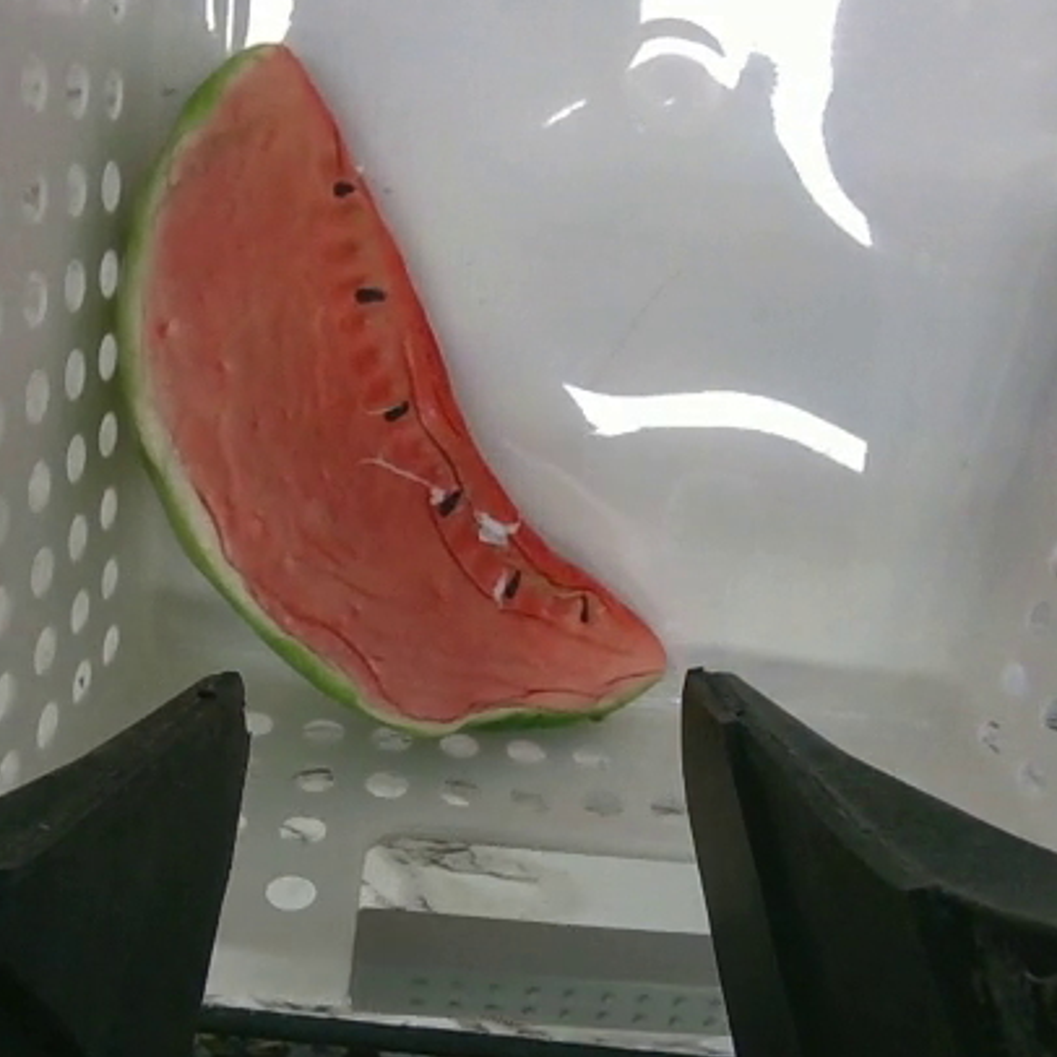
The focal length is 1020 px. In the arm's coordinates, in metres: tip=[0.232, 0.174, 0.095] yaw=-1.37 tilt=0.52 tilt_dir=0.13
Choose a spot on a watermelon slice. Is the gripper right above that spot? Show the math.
Watermelon slice: at (329, 490)
Going straight down, the gripper lands at: (467, 570)
Error right in the image ≈ -0.025 m
Error up in the image ≈ 0.018 m
Image right, in the arm's axes = (cos(yaw), sin(yaw)) = (cos(-1.37), sin(-1.37)) = (0.199, -0.980)
Image up, in the arm's axes = (-sin(yaw), cos(yaw)) = (0.980, 0.199)
Move = error right × image right + error up × image up = -0.025 × (0.199, -0.980) + 0.018 × (0.980, 0.199) = (0.013, 0.028) m
Target = tip + move = (0.232, 0.174) + (0.013, 0.028) = (0.245, 0.202) m
Distance to move = √(0.013² + 0.028²) = 0.031 m
Lined up (within 0.02 m)? 0.031 ≥ 0.02, so no
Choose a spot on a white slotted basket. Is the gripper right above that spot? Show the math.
White slotted basket: at (873, 277)
Going straight down, the gripper lands at: (467, 570)
Error right in the image ≈ 0.084 m
Error up in the image ≈ 0.052 m
Image right, in the arm's axes = (cos(yaw), sin(yaw)) = (cos(-1.37), sin(-1.37)) = (0.199, -0.980)
Image up, in the arm's axes = (-sin(yaw), cos(yaw)) = (0.980, 0.199)
Move = error right × image right + error up × image up = 0.084 × (0.199, -0.980) + 0.052 × (0.980, 0.199) = (0.068, -0.072) m
Target = tip + move = (0.232, 0.174) + (0.068, -0.072) = (0.300, 0.102) m
Distance to move = √(0.068² + (-0.072)²) = 0.099 m
Lined up (within 0.02 m)? 0.099 ≥ 0.02, so no
